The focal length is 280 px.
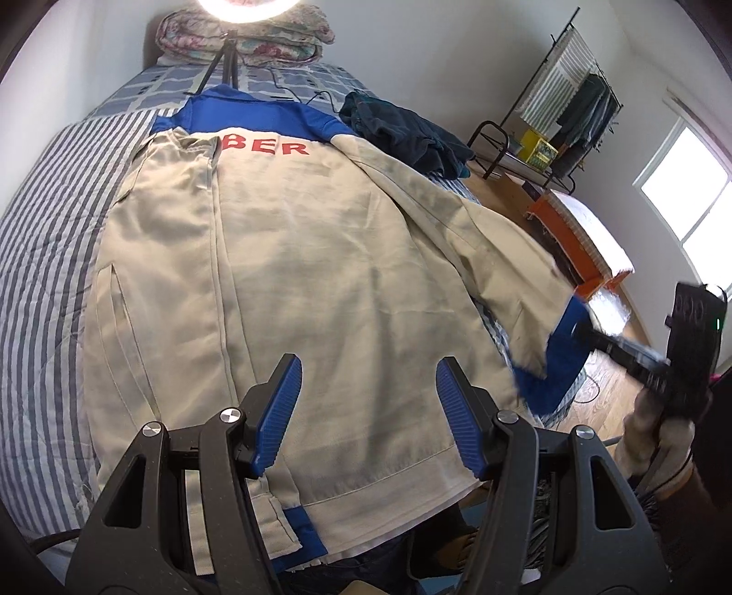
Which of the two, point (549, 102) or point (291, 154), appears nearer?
point (291, 154)

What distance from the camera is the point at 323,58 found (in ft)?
3.96

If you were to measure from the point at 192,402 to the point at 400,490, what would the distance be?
17.8 cm

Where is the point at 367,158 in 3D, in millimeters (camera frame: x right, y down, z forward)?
(0, -214, 424)

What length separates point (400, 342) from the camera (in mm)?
271

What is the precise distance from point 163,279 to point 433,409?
0.28 meters

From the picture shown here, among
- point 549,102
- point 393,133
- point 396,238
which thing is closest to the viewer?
point 396,238

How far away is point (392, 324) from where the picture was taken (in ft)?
0.92

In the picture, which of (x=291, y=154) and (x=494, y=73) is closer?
(x=291, y=154)

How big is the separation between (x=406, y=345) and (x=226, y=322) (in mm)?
170

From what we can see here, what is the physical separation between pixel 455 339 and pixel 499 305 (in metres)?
0.07

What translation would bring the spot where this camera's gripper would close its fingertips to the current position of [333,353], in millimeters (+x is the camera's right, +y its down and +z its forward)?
(-28, 20, 104)

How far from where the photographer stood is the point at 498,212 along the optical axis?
5.015 feet

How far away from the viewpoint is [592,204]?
224.7cm

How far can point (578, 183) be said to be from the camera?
2.33 metres

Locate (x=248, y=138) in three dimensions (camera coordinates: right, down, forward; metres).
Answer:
(-0.198, -0.251, 0.391)

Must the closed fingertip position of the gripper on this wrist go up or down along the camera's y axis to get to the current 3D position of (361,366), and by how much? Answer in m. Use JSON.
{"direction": "down", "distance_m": 0.033}

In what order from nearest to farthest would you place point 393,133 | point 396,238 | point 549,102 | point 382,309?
point 382,309
point 396,238
point 393,133
point 549,102

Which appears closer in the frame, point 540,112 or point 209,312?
point 209,312

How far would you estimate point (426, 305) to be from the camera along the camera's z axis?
317 mm

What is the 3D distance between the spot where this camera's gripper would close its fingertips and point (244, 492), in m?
0.09

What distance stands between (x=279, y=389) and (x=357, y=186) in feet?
1.18

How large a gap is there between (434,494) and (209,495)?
0.22 m

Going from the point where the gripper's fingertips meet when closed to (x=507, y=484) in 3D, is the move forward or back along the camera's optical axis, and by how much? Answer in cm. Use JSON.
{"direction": "back", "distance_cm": 8.1}

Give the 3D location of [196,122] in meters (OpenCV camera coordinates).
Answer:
(-0.307, -0.299, 0.368)

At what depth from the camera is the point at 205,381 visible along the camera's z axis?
0.18 meters

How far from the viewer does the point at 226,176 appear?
312 mm
